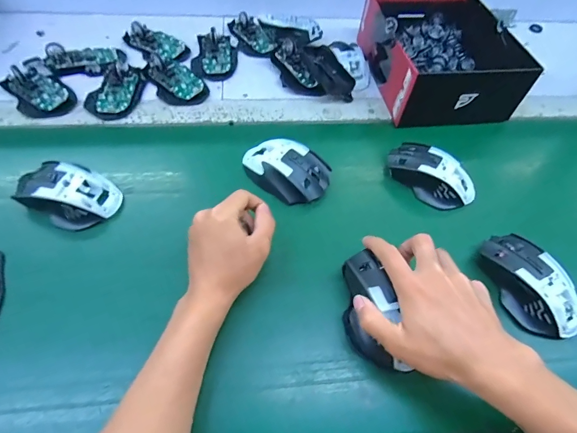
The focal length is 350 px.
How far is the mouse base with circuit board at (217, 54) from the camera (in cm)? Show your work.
Edges: (213, 26), (213, 81)
Real span ≈ 8.9 cm
Span in pixels = 81 − 26 = 55 px
Depth = focal length × real span / span in pixels = 350 × 8.9 / 55 = 56.6 cm
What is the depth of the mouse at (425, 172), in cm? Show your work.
Edges: (398, 146), (468, 204)
Real span ≈ 11.7 cm
Span in pixels = √((468 − 398)² + (204 − 146)²) = 91 px
Depth = focal length × real span / span in pixels = 350 × 11.7 / 91 = 45.0 cm
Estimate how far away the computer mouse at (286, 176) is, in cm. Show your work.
Edges: (252, 147), (323, 195)
Real span ≈ 10.8 cm
Span in pixels = √((323 − 252)² + (195 − 147)²) = 86 px
Depth = focal length × real span / span in pixels = 350 × 10.8 / 86 = 44.0 cm
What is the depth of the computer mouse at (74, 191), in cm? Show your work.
Edges: (32, 171), (108, 219)
Real span ≈ 10.3 cm
Span in pixels = √((108 − 32)² + (219 − 171)²) = 90 px
Depth = focal length × real span / span in pixels = 350 × 10.3 / 90 = 40.1 cm
